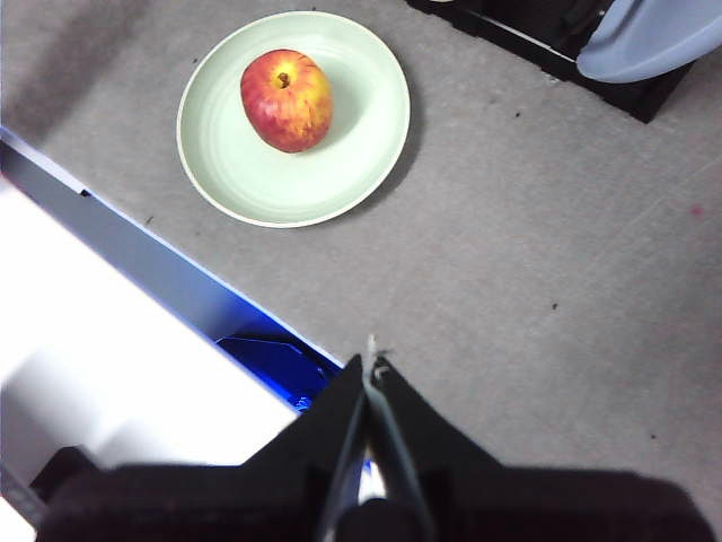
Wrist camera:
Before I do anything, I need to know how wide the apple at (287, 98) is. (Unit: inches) Somewhere near 2.6 in.
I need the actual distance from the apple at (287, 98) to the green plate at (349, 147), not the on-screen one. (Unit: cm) ~7.4 cm
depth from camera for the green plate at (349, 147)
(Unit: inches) Around 17.2 in.
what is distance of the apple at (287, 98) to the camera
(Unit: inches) The apple at (287, 98) sits about 15.0 in away.
